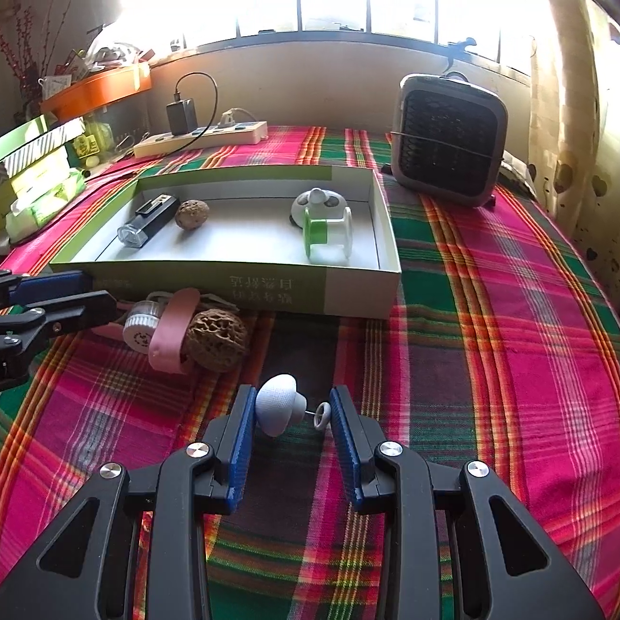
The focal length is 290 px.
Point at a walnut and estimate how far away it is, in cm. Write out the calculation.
Position in the image: (216, 336)
Edges: (189, 326), (244, 353)
Span in the image = √((244 − 189)² + (353 − 326)²) = 61 px
Actual span ≈ 2.8 cm
Distance from the camera = focal length × actual span ÷ span in the image = 290 × 2.8 ÷ 61 = 13.3 cm
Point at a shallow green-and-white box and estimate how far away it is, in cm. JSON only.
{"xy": [262, 244], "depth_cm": 21.2}
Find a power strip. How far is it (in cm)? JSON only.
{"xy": [243, 132], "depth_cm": 39.4}
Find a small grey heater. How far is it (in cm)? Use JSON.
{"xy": [449, 126], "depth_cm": 20.0}
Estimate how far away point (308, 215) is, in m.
0.180
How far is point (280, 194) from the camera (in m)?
0.257
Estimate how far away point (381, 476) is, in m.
0.071
